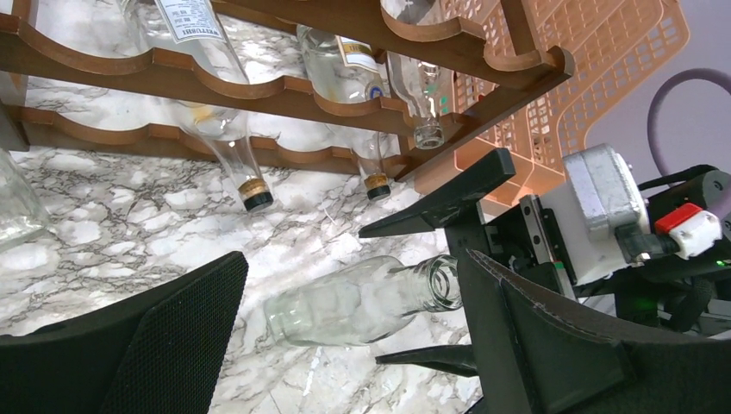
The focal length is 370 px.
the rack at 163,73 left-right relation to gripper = Left.
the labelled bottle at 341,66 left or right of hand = Left.
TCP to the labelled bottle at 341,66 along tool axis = 35.9 centimetres.
